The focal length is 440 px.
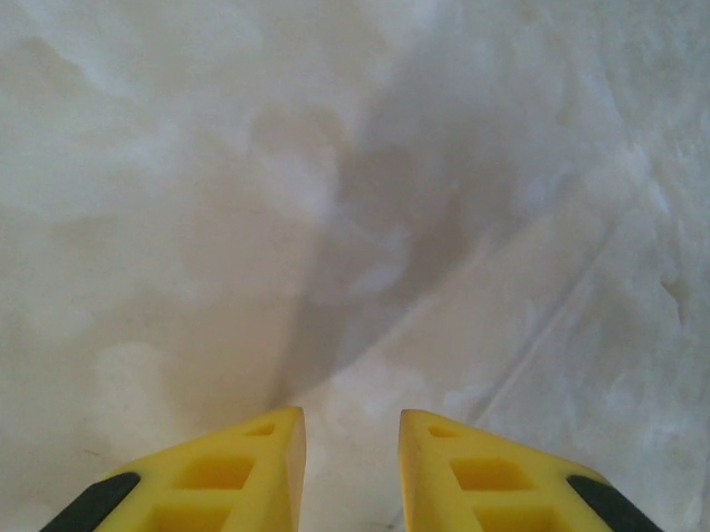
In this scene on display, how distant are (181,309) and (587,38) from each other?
149 mm

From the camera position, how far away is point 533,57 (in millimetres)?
131

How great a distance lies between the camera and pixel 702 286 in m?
0.193

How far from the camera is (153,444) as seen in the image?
0.087m

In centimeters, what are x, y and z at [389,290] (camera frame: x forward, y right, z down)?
(11.2, 0.9, 0.6)

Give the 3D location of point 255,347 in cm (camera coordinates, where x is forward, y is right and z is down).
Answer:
(9.6, -2.2, 1.8)

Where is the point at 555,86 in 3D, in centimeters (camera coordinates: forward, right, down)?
(13.7, 6.2, -5.6)

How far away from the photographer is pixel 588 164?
14.8 cm

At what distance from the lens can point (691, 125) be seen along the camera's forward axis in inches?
7.02

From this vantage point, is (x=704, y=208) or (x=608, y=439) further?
(x=704, y=208)

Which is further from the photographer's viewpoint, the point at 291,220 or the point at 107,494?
the point at 291,220

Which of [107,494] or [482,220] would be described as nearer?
[107,494]

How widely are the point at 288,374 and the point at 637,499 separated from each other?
0.170m

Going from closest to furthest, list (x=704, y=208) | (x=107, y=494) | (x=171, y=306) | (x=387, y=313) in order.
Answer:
(x=107, y=494) < (x=171, y=306) < (x=387, y=313) < (x=704, y=208)

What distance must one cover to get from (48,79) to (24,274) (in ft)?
0.111

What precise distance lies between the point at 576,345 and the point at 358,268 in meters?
0.092

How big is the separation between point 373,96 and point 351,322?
0.180 feet

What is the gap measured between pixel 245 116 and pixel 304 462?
75 mm

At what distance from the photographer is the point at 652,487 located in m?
0.185

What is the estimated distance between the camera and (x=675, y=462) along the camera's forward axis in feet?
0.633

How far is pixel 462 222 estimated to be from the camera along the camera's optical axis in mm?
122

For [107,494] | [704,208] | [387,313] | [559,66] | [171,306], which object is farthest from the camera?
[704,208]

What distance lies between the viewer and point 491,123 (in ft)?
0.410
